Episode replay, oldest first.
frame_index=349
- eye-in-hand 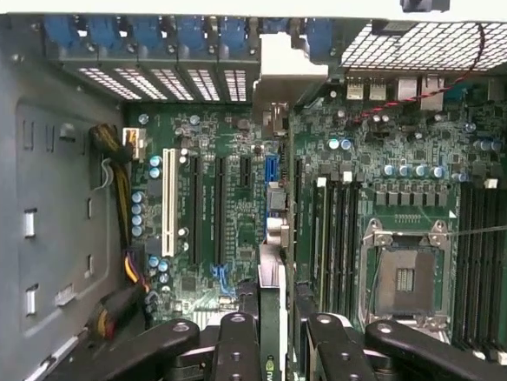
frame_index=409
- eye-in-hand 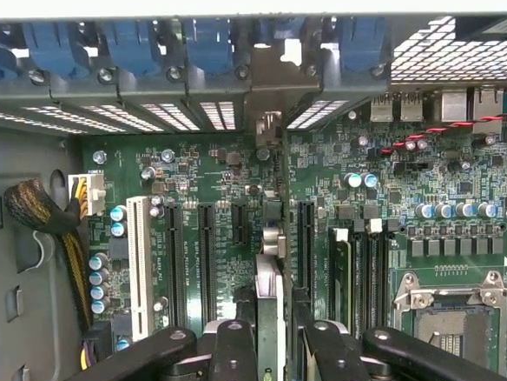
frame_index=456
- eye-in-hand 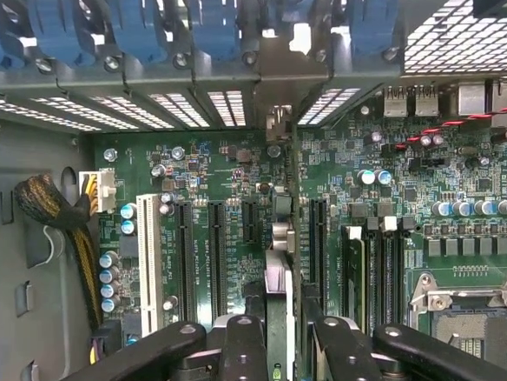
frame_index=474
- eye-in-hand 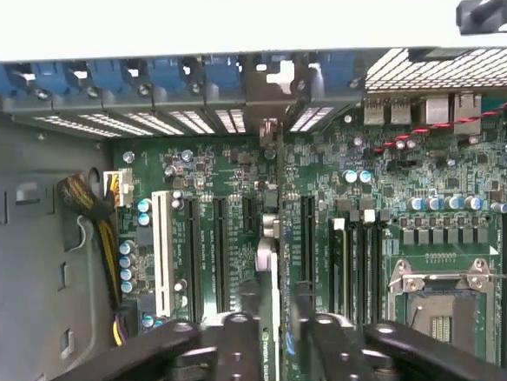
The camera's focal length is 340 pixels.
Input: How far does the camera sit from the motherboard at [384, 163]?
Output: It's 0.241 meters away.
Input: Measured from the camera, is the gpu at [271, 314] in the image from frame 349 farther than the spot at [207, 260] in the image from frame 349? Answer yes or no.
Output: No
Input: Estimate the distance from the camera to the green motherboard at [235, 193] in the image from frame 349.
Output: It's about 0.283 meters away.
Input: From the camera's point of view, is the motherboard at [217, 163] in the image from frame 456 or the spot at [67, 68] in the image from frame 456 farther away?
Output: the motherboard at [217, 163] in the image from frame 456
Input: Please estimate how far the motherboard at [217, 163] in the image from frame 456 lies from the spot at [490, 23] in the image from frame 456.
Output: They're about 0.145 meters apart.
